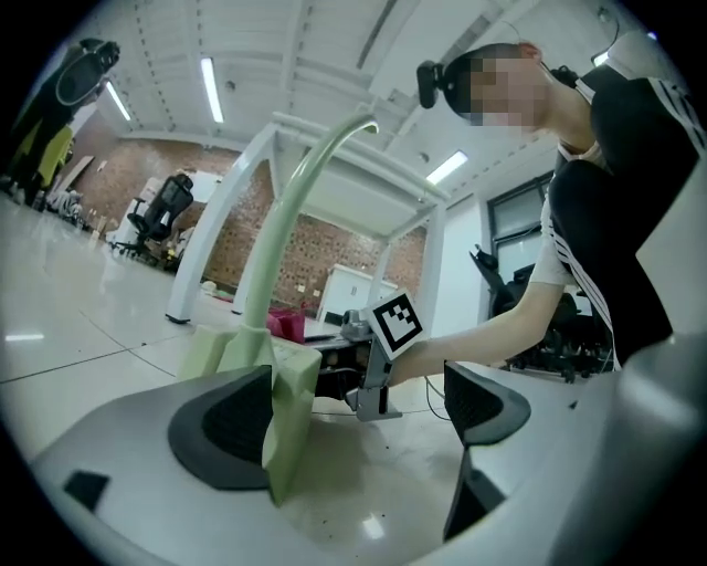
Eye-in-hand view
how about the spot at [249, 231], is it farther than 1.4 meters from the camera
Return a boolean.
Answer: true
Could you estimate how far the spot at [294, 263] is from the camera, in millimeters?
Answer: Around 2479 millimeters.
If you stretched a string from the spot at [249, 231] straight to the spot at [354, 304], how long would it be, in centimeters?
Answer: Roughly 197 centimeters in a straight line.
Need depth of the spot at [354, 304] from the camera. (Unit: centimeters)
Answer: Looks like 228 centimeters.
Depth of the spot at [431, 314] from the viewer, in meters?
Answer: It's roughly 0.57 meters from the lens.
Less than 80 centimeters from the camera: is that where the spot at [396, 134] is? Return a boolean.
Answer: false
